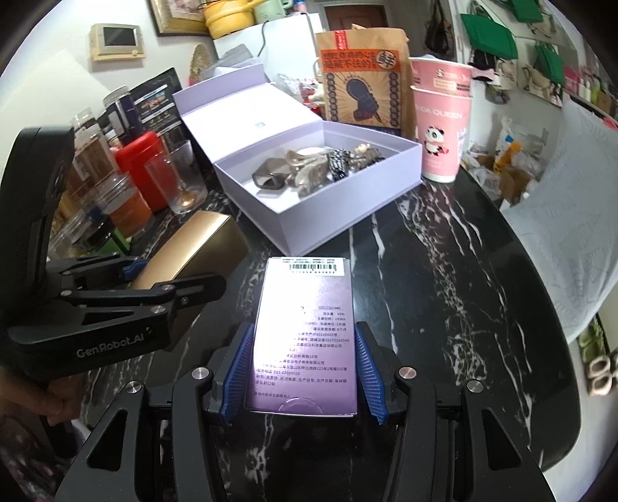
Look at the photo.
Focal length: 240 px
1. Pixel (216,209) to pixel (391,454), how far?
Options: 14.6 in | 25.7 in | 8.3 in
14.6 in
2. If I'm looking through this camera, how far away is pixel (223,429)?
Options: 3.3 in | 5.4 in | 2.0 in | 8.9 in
5.4 in
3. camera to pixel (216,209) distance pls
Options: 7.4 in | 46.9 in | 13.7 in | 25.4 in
13.7 in
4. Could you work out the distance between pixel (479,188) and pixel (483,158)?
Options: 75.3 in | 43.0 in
75.3 in
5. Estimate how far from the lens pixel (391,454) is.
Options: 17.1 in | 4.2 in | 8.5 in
4.2 in
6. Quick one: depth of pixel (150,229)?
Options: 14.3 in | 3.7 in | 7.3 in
14.3 in
